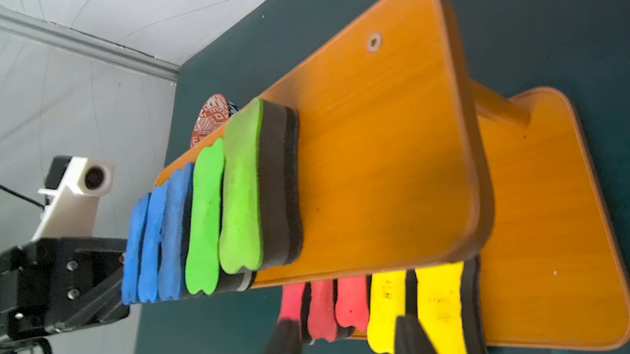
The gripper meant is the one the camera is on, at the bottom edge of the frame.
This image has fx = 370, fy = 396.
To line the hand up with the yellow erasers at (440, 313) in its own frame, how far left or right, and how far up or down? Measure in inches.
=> right by 2.4 in and down by 3.9 in
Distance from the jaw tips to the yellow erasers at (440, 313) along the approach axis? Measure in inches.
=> 3.7 in
